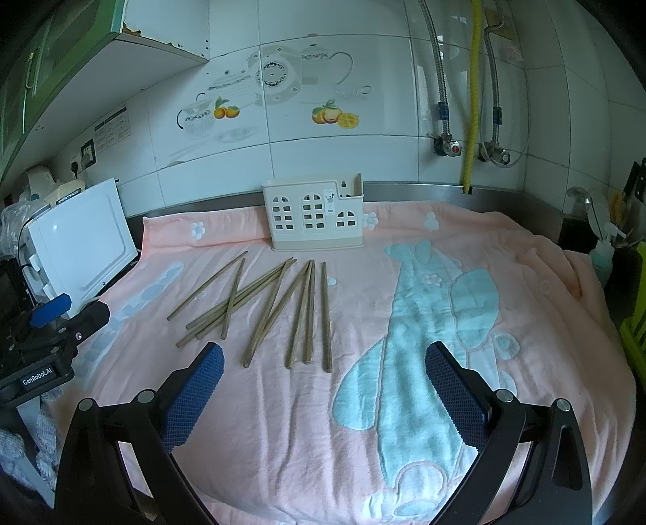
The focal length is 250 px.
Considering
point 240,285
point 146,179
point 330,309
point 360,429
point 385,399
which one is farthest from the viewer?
point 146,179

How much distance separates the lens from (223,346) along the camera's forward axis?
0.30 meters

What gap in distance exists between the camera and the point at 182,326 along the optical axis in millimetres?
330

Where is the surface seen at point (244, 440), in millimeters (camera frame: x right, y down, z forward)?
(-73, 156, 188)

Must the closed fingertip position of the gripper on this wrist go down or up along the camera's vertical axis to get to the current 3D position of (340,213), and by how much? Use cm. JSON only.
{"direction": "up", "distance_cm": 15.3}

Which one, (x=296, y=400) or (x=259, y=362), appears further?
(x=259, y=362)

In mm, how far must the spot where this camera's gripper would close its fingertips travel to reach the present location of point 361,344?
171

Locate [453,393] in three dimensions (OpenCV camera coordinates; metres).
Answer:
(0.049, 0.045, 0.076)

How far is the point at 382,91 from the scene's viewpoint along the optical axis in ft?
1.34

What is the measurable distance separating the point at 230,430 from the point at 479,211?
0.64 meters

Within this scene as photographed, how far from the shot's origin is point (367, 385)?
237 millimetres

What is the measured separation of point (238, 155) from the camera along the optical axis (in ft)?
1.65

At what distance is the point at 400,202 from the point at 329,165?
17.7 centimetres

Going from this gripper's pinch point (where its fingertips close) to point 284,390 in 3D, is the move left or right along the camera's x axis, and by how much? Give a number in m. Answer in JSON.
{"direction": "left", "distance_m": 0.041}

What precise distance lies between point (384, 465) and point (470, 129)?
2.032 feet

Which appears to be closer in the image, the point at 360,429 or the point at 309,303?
the point at 360,429

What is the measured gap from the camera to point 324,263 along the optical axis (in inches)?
17.70

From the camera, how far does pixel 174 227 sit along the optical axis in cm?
55.2

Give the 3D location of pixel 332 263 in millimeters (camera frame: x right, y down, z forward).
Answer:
(18, -20, 456)

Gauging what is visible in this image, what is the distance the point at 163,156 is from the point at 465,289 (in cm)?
73.6

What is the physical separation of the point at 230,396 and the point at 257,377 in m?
0.04

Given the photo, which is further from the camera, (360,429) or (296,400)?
(296,400)

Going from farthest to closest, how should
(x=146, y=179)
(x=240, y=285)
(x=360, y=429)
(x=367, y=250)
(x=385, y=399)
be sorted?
1. (x=146, y=179)
2. (x=367, y=250)
3. (x=240, y=285)
4. (x=385, y=399)
5. (x=360, y=429)

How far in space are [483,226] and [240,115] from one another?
0.61m

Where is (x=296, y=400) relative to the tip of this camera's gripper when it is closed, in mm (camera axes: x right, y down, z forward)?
(-27, 91, 99)

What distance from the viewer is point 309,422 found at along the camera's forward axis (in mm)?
206

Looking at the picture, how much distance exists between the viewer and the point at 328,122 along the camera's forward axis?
0.46 m
